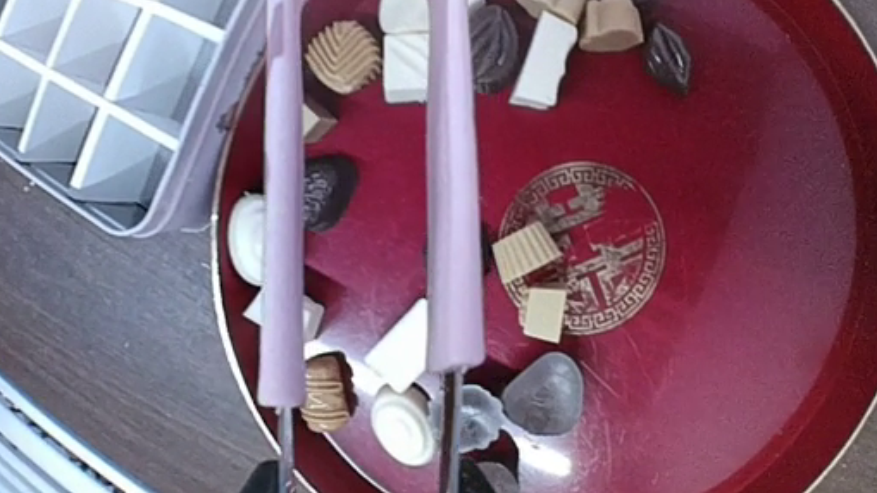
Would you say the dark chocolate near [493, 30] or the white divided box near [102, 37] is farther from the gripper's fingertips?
the white divided box

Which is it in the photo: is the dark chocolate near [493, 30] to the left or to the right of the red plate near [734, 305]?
left

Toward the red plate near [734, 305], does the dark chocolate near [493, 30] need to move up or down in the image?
down

